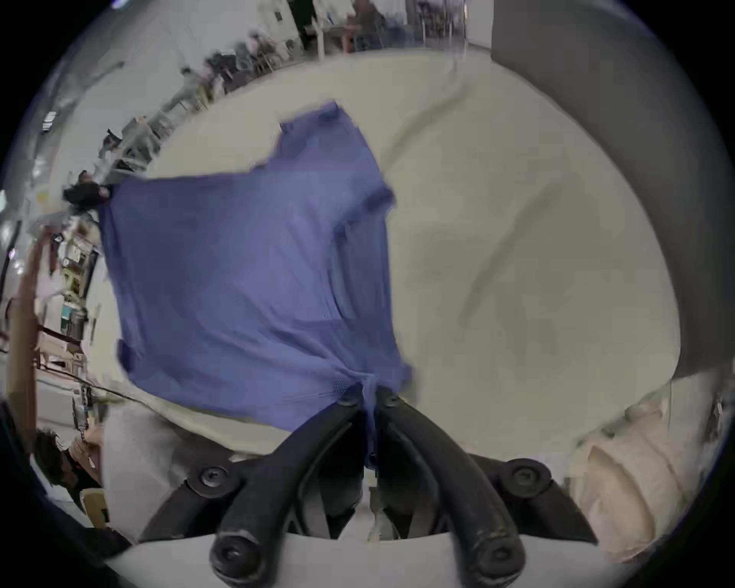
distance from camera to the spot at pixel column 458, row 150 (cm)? I'd estimate 28.7 centimeters.
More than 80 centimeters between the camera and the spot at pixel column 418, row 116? no
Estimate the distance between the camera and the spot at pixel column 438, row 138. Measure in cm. About 30.0 centimeters from the camera.
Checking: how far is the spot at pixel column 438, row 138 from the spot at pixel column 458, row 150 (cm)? The distance is about 4.5 centimeters.
